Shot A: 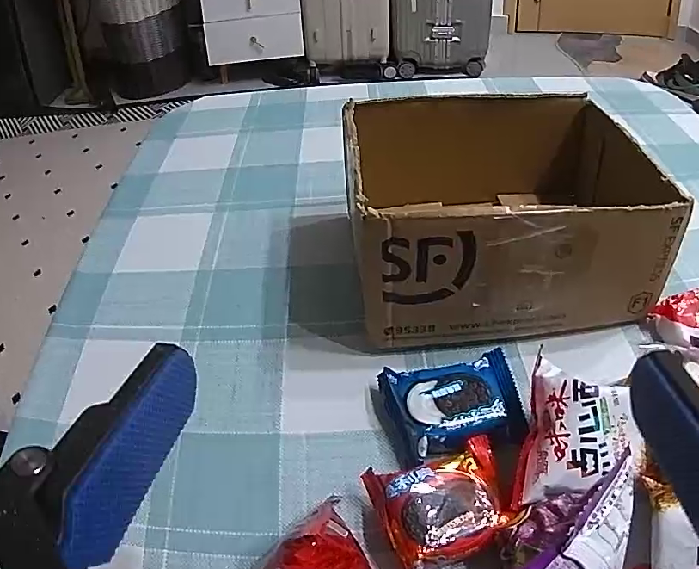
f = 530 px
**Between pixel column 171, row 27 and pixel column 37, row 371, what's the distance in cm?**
169.0

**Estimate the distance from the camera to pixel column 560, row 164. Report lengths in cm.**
41.3

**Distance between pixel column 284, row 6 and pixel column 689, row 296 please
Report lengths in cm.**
164.2

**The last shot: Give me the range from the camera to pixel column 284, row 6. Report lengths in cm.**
158.4

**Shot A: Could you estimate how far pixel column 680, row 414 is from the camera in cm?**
8.8

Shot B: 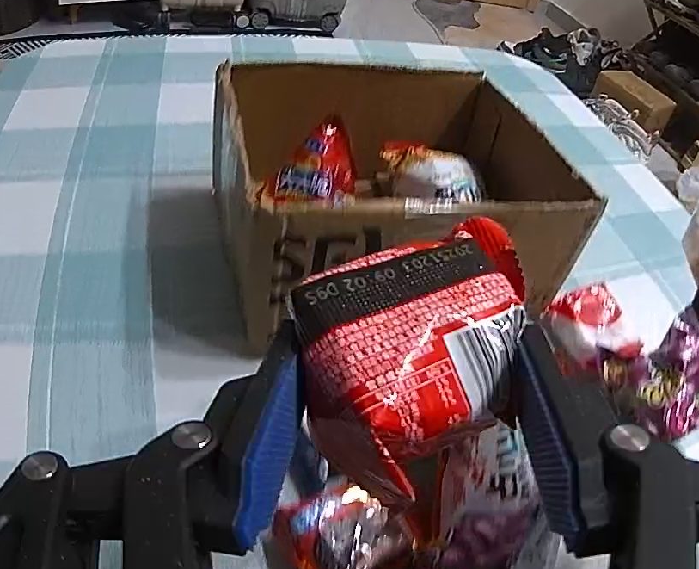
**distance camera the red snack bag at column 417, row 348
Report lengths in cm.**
10.9

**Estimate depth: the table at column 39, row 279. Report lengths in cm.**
30.3

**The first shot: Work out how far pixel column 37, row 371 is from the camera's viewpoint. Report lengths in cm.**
33.9

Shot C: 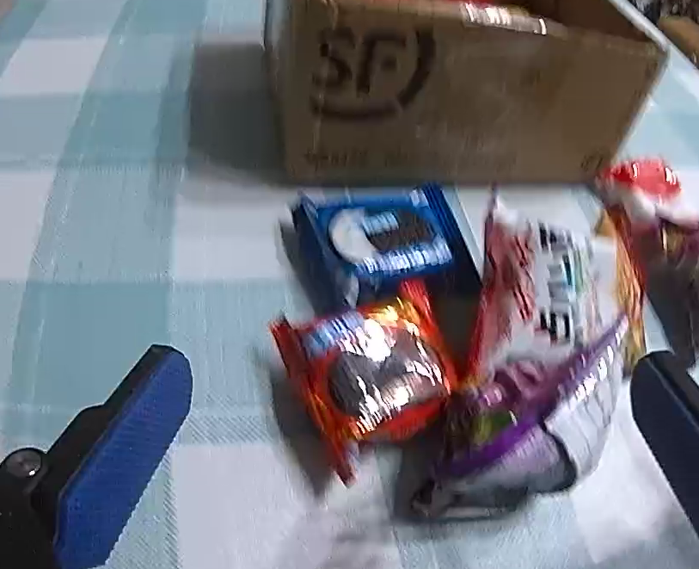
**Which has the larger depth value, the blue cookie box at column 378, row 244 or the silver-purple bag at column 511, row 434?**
blue cookie box

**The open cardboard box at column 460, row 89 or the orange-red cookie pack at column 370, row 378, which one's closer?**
orange-red cookie pack

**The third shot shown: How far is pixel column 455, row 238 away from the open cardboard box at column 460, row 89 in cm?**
7.1

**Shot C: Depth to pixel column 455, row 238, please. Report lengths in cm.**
24.5

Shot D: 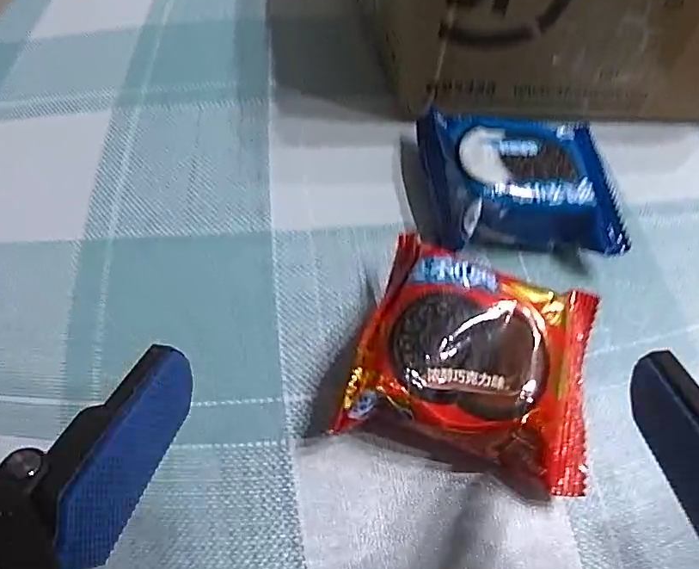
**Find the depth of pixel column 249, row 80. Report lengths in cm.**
24.0

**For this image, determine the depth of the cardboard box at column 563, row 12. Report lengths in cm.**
17.9

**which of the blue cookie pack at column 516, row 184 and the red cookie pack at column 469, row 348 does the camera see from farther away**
blue cookie pack

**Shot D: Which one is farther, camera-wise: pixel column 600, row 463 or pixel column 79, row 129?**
pixel column 79, row 129

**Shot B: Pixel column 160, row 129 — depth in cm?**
42.7

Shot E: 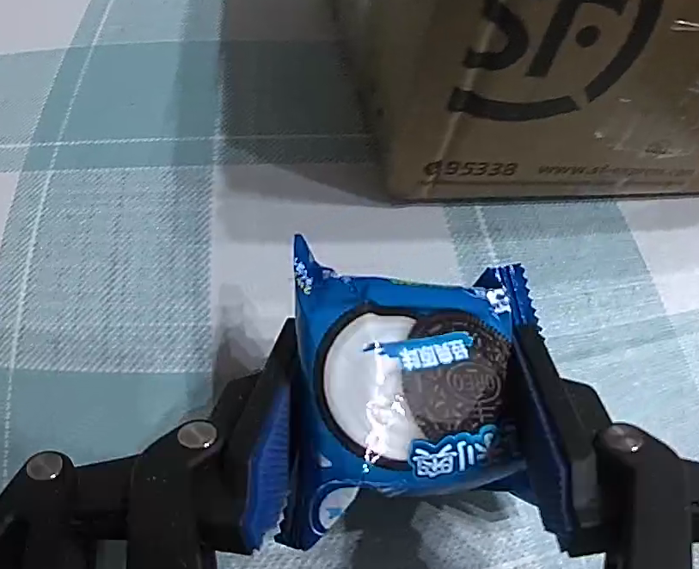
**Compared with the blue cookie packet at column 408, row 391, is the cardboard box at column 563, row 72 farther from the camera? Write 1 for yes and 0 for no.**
1

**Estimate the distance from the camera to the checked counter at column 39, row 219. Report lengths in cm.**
15.7

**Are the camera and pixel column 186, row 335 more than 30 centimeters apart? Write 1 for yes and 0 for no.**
0

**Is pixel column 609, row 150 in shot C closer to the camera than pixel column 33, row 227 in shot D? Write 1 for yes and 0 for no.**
0

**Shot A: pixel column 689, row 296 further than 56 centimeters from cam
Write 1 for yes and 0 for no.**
0

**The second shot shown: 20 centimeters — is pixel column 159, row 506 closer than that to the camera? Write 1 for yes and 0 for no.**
1

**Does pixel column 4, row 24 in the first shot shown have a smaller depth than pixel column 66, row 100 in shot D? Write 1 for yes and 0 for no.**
0

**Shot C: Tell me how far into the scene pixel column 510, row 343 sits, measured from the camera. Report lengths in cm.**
20.1

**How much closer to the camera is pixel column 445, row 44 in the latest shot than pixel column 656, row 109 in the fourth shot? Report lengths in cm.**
11.3

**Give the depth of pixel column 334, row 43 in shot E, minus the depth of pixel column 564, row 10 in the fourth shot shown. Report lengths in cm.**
3.9

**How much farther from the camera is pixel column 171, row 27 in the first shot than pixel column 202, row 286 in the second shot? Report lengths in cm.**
133.6

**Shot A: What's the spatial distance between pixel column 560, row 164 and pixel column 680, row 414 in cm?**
36.7

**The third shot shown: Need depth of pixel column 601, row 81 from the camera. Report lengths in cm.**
23.6

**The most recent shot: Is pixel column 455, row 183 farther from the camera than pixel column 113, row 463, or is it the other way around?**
pixel column 455, row 183

